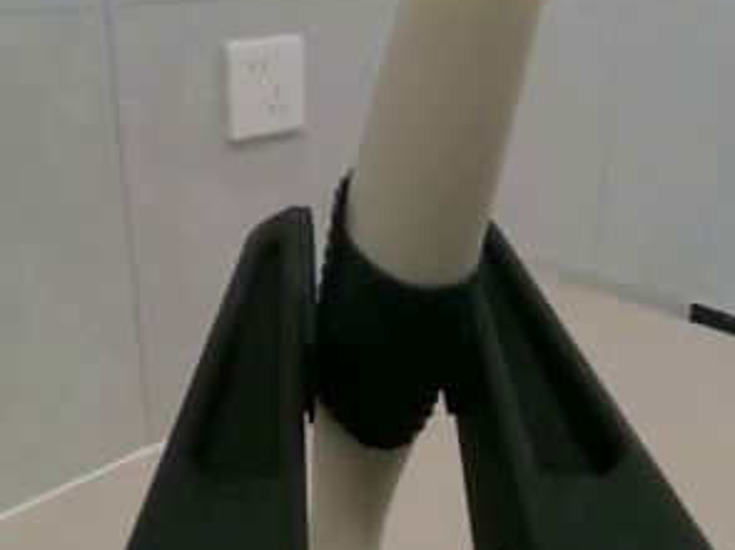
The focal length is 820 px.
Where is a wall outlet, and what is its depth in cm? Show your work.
Pixel: (260, 60)
Opposite edges: (263, 39), (268, 134)
Apparent span = sqrt((268 - 263)**2 + (134 - 39)**2) = 95 px
Physical span ~ 8.5 cm
Distance = focal length * physical span / apparent span = 820 * 8.5 / 95 = 73.4 cm
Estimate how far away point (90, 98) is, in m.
0.63
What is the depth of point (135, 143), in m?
0.67
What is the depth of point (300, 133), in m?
0.79
